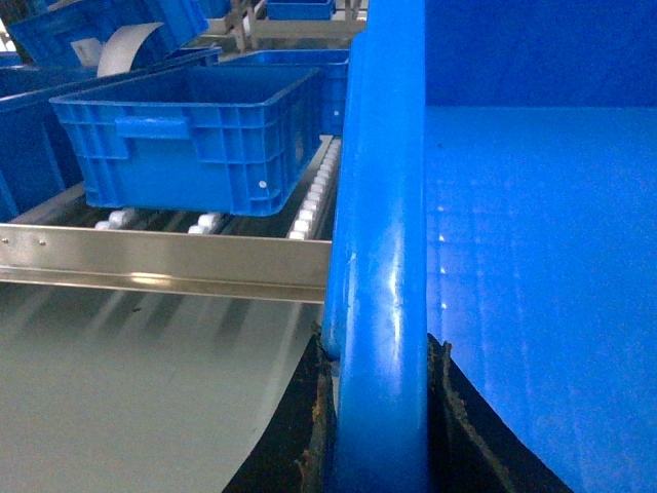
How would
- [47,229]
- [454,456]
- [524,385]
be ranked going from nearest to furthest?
[454,456] → [524,385] → [47,229]

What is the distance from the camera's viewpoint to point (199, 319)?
933 mm

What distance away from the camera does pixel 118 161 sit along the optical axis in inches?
24.00

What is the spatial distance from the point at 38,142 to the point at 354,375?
2.490 ft

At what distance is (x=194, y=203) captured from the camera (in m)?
0.64

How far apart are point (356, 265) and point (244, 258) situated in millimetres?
496

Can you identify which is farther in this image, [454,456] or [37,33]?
[37,33]

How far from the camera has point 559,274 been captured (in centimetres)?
23.8

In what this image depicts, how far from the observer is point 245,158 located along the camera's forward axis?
0.58m

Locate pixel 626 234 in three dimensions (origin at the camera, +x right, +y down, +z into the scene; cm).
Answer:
(17.5, -1.2, 24.8)

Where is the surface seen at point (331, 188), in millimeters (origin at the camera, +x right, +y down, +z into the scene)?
(-12, -126, 778)

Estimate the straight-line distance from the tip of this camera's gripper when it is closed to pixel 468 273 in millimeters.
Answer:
153

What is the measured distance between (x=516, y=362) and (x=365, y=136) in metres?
0.17

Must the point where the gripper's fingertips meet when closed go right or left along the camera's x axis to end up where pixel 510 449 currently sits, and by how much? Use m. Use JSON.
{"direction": "right", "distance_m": 0.019}

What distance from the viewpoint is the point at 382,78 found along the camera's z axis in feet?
0.33

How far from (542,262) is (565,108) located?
0.426 feet

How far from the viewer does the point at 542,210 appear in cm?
25.8

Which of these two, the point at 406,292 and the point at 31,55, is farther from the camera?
the point at 31,55

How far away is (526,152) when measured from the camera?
278 mm

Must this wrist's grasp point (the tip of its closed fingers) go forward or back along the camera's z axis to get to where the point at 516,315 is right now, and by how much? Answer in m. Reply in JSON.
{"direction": "forward", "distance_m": 0.127}

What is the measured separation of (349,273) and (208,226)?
580mm

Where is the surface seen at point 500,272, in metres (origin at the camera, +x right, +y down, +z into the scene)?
(0.094, 0.010, 0.237)

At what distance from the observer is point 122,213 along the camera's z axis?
25.87 inches

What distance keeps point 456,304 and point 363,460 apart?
17.0 centimetres

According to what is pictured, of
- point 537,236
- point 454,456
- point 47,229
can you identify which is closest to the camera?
point 454,456

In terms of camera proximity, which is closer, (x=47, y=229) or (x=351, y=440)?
(x=351, y=440)

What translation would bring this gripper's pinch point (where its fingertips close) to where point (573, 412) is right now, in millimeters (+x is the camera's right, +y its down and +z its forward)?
(111, 58, 108)
